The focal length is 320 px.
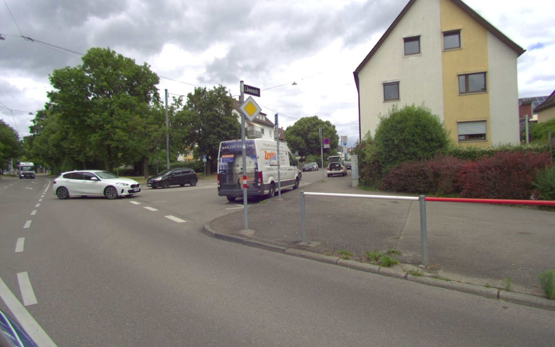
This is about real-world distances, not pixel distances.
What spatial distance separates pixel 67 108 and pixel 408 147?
3477 cm

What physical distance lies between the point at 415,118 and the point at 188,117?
1116 inches

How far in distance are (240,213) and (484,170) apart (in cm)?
796

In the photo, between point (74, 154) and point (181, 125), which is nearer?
point (181, 125)

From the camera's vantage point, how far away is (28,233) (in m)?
8.64

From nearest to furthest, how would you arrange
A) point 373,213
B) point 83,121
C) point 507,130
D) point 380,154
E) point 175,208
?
point 373,213 → point 175,208 → point 380,154 → point 507,130 → point 83,121

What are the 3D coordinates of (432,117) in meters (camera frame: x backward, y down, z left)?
(-13.58, -2.25, -6.40)

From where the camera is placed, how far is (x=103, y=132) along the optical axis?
110 ft

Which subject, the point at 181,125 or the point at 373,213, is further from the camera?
the point at 181,125

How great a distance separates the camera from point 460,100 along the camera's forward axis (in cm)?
1959

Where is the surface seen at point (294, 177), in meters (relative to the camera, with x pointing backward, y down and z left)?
(-17.45, 0.19, -0.92)

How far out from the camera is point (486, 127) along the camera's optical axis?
19214mm

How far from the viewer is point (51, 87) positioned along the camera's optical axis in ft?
113

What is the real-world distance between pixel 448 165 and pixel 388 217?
4328 millimetres

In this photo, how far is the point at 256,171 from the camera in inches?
485

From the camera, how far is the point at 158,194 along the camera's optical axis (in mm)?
21639

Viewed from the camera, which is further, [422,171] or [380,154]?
[380,154]

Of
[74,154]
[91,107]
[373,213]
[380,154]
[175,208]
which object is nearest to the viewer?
[373,213]

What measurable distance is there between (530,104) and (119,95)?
1606 inches

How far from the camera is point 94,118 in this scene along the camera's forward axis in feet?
116

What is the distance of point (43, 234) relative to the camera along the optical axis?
8439mm

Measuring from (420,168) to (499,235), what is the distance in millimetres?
6548

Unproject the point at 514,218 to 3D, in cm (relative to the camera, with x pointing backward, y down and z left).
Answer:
(-778, 101, -553)
